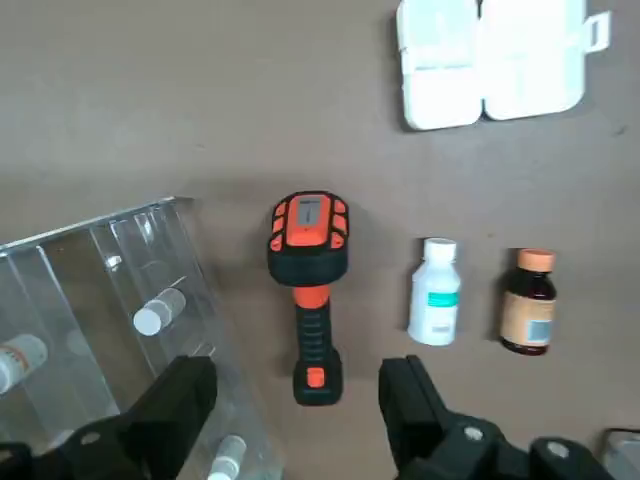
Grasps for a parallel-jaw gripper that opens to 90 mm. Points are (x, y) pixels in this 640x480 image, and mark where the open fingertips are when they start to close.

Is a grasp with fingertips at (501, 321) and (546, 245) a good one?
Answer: No

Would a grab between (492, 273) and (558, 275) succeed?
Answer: Yes

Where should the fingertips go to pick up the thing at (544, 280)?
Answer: [[477, 302], [563, 305]]

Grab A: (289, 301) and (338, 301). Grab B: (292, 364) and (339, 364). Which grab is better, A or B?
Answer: A

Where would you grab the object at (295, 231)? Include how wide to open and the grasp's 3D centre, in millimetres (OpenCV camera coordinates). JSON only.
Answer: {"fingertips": [[284, 300], [341, 299]], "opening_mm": 53, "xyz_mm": [-9, 52, 359]}

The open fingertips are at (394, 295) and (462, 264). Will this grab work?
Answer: Yes

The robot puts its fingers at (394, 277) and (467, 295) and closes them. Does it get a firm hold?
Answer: Yes

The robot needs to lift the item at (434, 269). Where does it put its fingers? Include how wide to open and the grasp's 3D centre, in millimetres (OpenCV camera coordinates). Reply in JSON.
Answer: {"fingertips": [[398, 285], [463, 287]], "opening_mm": 66, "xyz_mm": [110, 43, 394]}

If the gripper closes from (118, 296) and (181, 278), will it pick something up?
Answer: No

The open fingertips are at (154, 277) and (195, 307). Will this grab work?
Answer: No

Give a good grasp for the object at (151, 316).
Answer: [[144, 291], [179, 327]]

